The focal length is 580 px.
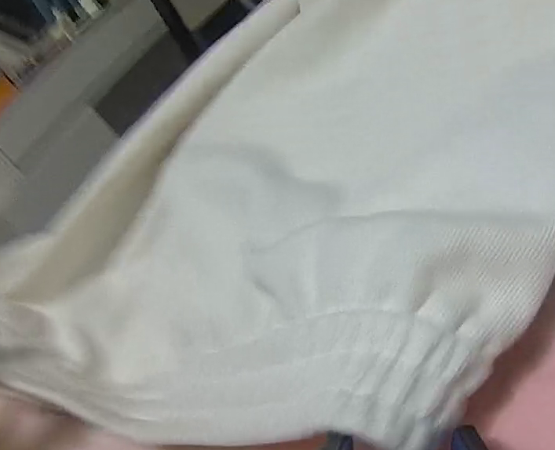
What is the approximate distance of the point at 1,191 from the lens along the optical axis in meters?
1.257

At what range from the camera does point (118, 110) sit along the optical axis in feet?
5.559

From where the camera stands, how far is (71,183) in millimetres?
1381

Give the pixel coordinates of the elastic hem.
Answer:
[388,380]

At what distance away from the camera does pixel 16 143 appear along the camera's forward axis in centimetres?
128.7

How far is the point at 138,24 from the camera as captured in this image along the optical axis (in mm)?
1562

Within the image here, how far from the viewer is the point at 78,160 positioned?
55.23 inches

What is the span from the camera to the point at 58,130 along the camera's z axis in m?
1.372

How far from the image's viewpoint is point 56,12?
1.844 metres
